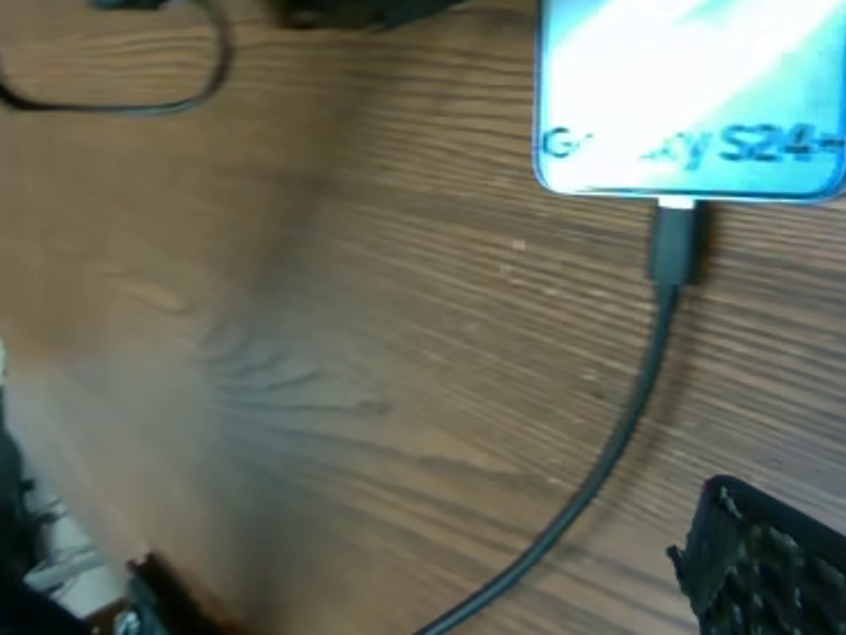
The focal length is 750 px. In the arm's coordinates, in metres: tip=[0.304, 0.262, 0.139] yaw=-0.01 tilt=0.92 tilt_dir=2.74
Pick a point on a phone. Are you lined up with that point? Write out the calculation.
Phone: pixel (705, 12)
Where the gripper would land, going straight down: (788, 334)
Gap right in the image ≈ -0.022 m
Gap up in the image ≈ 0.083 m
Image right, in the arm's axes = (cos(yaw), sin(yaw)) = (cos(-0.01), sin(-0.01)) = (1.000, -0.010)
Image up, in the arm's axes = (-sin(yaw), cos(yaw)) = (0.010, 1.000)
Move = gap right × image right + gap up × image up = -0.022 × (1.000, -0.010) + 0.083 × (0.010, 1.000) = (-0.021, 0.083) m
Target = tip + move = (0.304, 0.262) + (-0.021, 0.083) = (0.283, 0.345) m
Distance to move = √((-0.021)² + 0.083²) = 0.086 m
Lined up (within 0.02 m)? 0.086 ≥ 0.02, so no
